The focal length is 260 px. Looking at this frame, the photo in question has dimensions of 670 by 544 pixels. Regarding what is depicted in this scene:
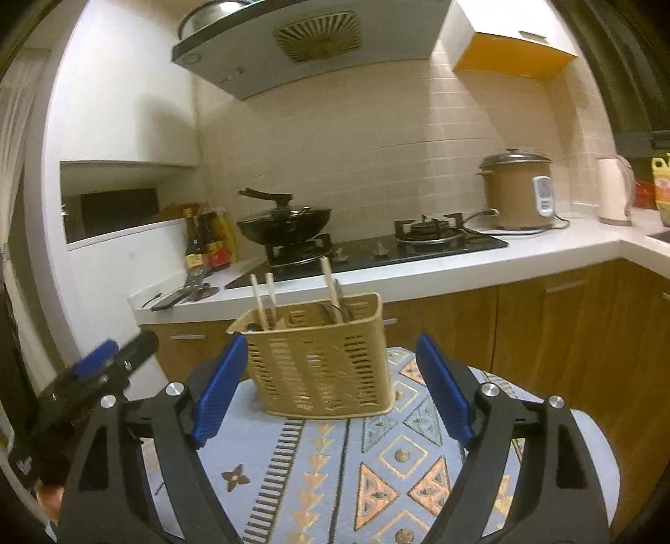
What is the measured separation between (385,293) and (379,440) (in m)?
0.282

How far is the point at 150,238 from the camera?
742mm

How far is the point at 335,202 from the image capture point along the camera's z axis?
40.20 inches

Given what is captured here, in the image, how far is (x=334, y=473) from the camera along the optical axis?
0.707 ft

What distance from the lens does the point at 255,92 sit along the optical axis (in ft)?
2.984

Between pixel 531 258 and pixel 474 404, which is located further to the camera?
pixel 531 258

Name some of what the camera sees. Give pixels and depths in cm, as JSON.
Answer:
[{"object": "tan slotted utensil basket", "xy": [322, 360], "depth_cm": 27.2}, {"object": "patterned blue cloth", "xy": [335, 468], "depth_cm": 22.4}]

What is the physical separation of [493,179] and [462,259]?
15.59 inches

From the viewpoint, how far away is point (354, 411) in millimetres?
293

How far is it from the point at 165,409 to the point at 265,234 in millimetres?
687

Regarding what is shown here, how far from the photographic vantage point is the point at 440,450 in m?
0.210

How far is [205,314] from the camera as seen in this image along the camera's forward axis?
0.566 metres

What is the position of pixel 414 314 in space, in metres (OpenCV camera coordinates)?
(0.163, 0.084, 0.497)

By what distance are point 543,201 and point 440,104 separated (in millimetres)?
585

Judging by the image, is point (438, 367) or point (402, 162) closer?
point (438, 367)

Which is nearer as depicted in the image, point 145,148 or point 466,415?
point 466,415

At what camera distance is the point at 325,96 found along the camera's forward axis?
0.898 metres

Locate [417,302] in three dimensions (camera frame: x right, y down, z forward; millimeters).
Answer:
(166, 58, 489)
